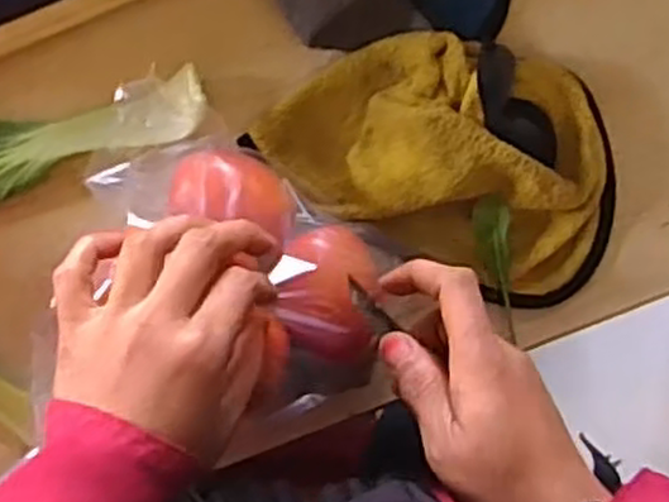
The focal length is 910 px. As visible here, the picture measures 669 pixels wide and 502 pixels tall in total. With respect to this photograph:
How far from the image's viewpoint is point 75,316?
373 mm

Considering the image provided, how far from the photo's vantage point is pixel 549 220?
467mm

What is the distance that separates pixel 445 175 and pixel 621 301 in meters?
0.12

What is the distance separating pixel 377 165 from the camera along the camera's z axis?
0.46m

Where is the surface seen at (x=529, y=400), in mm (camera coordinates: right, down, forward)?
(81, 62, 369)

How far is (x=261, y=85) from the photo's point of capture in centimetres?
49.4

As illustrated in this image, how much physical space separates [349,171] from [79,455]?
0.666 feet

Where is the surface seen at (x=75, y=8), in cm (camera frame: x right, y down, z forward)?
(-12.9, -12.3, 47.6)

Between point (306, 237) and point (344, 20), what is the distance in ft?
0.37

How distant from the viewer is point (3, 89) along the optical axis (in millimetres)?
501

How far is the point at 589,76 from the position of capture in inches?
18.45

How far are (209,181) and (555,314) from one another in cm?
19.6

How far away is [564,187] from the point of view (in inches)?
17.86

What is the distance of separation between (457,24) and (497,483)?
0.785 feet

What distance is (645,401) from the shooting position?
123.4 cm

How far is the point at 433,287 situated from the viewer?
39.2 cm

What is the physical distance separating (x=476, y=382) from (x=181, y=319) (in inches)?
4.73

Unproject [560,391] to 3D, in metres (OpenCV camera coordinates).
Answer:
(0.316, 0.195, 1.232)
